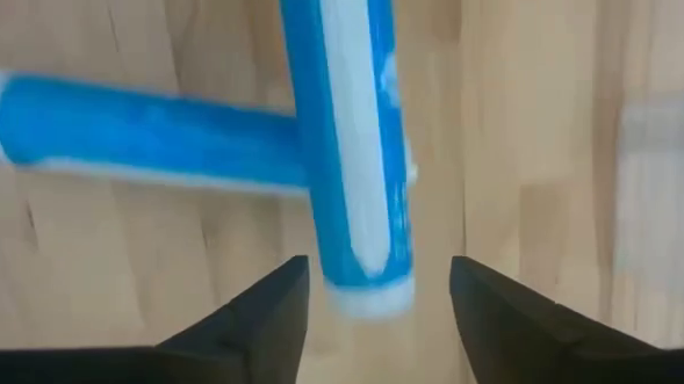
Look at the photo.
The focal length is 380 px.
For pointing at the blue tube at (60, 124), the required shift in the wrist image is up.
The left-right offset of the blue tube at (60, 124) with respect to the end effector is 14.5cm left.
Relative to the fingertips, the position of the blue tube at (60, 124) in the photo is higher.
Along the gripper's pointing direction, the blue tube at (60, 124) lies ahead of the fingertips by 8.0cm.
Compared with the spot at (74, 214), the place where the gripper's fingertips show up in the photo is lower.
